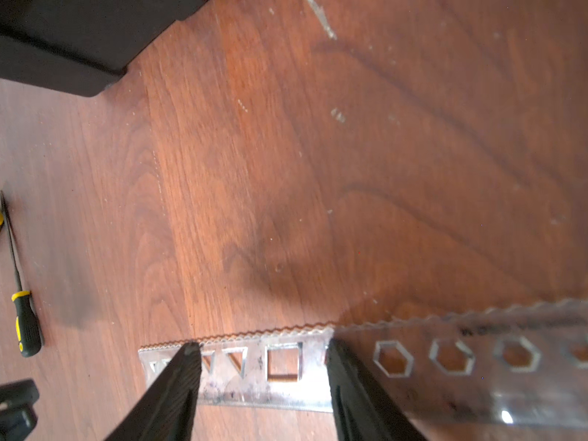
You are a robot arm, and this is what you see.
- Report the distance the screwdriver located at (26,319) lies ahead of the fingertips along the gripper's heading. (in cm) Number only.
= 11.1
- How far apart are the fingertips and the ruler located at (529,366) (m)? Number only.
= 0.077
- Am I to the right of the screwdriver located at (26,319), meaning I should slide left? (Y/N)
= Y.
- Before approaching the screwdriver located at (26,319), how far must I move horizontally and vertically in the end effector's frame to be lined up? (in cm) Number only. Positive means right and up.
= -24.0, -10.5
